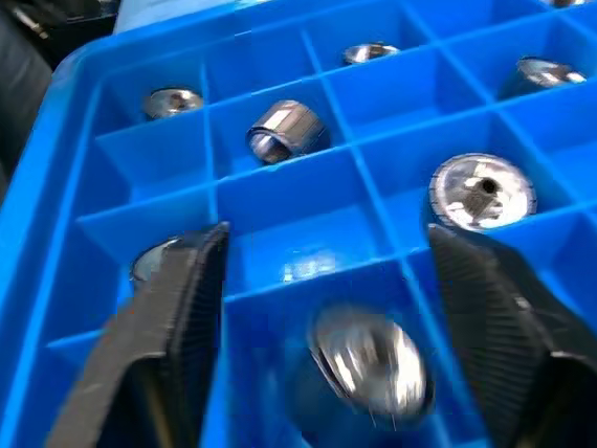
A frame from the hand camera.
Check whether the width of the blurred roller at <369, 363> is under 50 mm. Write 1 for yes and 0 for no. 1
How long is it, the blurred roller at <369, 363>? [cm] 3.2 cm
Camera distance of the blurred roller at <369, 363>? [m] 0.099 m
